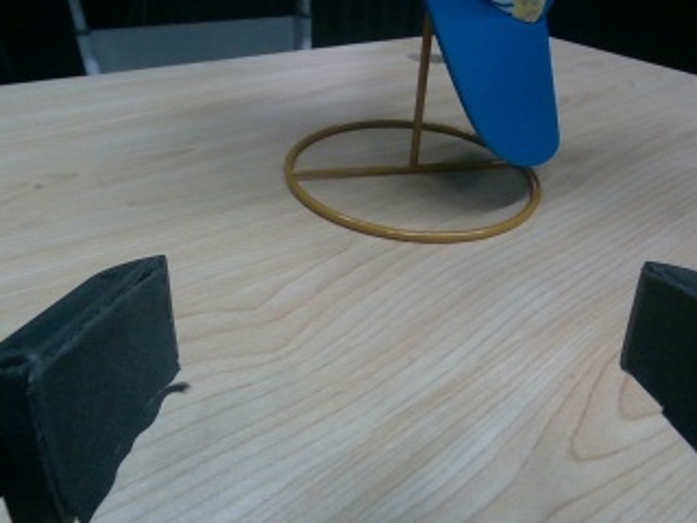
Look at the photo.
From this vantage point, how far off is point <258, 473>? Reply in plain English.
In camera coordinates, point <258, 473> has a depth of 140 millimeters.

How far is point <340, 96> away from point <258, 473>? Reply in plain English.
The actual distance between point <340, 96> and point <258, 473> is close to 346 millimeters.

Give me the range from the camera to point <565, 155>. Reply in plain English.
Along the camera's viewing axis, point <565, 155> is 338 millimeters out.

